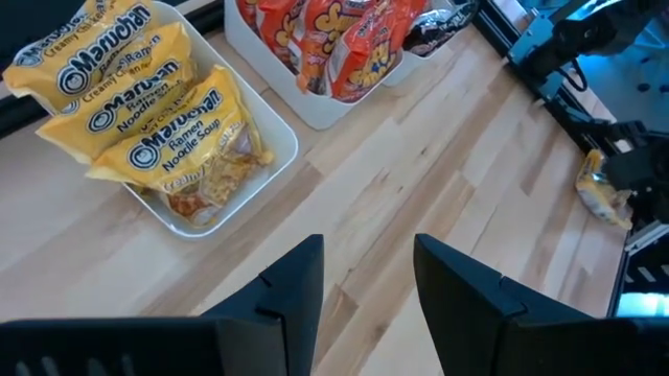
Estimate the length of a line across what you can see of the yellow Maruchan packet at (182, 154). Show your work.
Physical size ≈ 9.0 cm
Edges: (158, 122), (222, 206)
Apparent size = sqrt((222 - 158)^2 + (206 - 122)^2) = 106 px
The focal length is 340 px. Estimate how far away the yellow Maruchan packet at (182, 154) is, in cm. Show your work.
Distance from the camera = focal length * physical size / apparent size = 340 * 9.0 / 106 = 28.9 cm
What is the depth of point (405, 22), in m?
0.36
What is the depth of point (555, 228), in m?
0.57
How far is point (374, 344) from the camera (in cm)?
38.1
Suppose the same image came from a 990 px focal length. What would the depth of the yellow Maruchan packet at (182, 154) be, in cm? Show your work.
Distance from the camera = focal length * physical size / apparent size = 990 * 9.0 / 106 = 84.1 cm
